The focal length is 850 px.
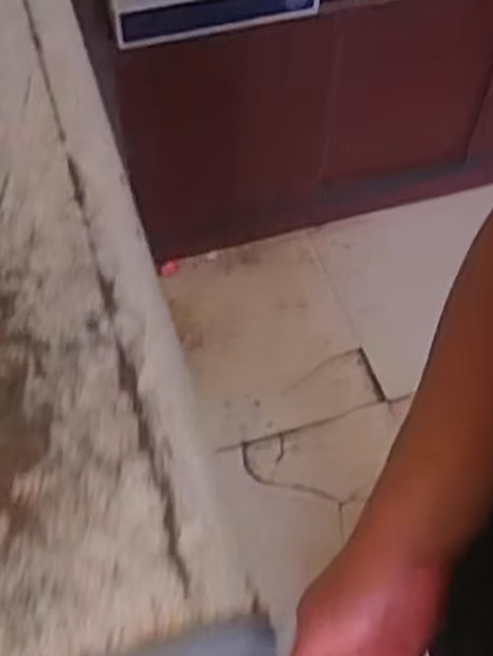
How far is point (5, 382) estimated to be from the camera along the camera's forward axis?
62.7cm

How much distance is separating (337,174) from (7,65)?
963mm

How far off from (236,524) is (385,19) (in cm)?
87.6

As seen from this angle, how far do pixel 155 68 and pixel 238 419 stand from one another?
2.085ft

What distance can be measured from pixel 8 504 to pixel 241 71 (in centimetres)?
97.4

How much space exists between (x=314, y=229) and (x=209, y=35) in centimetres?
58.0

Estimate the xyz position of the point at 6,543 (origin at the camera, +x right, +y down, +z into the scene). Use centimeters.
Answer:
(-15.8, 14.2, 56.4)

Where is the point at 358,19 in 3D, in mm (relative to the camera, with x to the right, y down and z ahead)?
(182, -500, 1375)

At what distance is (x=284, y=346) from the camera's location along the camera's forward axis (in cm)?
171.9

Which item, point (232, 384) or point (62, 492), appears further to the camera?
point (232, 384)

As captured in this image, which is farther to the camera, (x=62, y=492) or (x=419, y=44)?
(x=419, y=44)

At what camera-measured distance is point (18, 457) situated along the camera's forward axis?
0.595 meters

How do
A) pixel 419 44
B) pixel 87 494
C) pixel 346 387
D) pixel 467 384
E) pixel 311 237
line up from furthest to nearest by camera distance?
pixel 311 237, pixel 346 387, pixel 419 44, pixel 87 494, pixel 467 384

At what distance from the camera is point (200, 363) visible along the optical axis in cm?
168.9

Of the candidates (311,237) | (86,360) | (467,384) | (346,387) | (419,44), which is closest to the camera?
(467,384)

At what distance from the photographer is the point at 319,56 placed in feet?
4.648

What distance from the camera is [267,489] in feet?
4.879

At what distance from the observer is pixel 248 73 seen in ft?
4.560

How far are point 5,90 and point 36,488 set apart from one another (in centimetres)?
39.6

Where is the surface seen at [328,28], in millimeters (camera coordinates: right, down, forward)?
(134, -483, 1372)

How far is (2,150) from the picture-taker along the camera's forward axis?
0.762 meters

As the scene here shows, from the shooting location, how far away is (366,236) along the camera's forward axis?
5.902 feet

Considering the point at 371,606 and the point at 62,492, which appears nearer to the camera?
the point at 371,606
